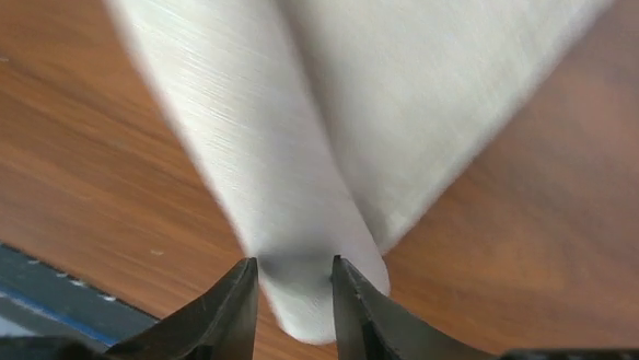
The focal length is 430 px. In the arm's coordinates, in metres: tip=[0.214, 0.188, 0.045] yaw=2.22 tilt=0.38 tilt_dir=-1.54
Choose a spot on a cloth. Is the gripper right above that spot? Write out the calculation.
Cloth: at (328, 81)
Spot straight below the gripper: (305, 242)
Error right in the image ≈ 0.000 m
Error up in the image ≈ 0.051 m
Image right, in the arm's axes = (cos(yaw), sin(yaw)) = (cos(2.22), sin(2.22)) = (-0.605, 0.797)
Image up, in the arm's axes = (-sin(yaw), cos(yaw)) = (-0.797, -0.605)
Move = error right × image right + error up × image up = 0.000 × (-0.605, 0.797) + 0.051 × (-0.797, -0.605) = (-0.041, -0.031) m
Target = tip + move = (0.214, 0.188) + (-0.041, -0.031) = (0.173, 0.157) m
Distance to move = √((-0.041)² + (-0.031)²) = 0.051 m
Lined up (within 0.02 m)? 0.051 ≥ 0.02, so no
